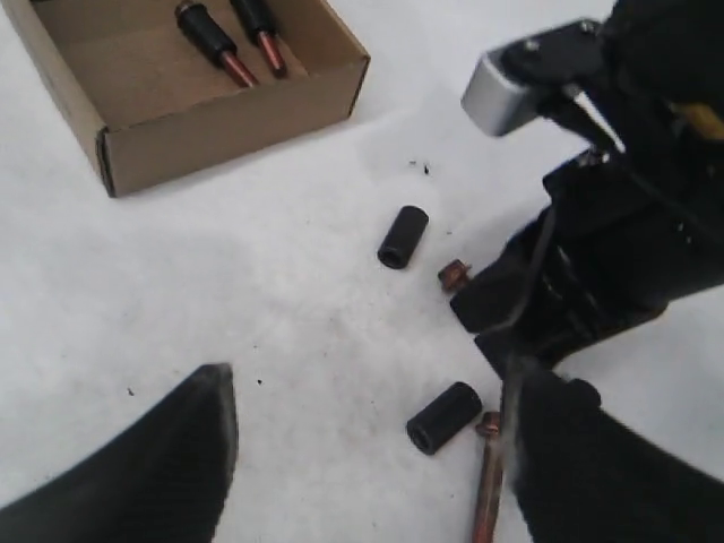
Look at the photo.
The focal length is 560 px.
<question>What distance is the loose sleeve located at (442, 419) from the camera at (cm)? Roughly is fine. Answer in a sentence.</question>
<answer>The range from the camera to the loose sleeve located at (442, 419) is 24 centimetres.</answer>
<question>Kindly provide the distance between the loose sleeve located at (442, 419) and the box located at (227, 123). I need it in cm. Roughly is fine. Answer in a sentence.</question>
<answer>A straight line from the loose sleeve located at (442, 419) to the box located at (227, 123) would be 17 centimetres long.</answer>
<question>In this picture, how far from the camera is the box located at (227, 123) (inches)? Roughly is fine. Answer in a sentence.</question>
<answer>The distance between the lens and the box located at (227, 123) is 11 inches.</answer>
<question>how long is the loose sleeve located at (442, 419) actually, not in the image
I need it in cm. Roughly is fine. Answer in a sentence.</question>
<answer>Tip to tip, the loose sleeve located at (442, 419) measures about 4 centimetres.</answer>
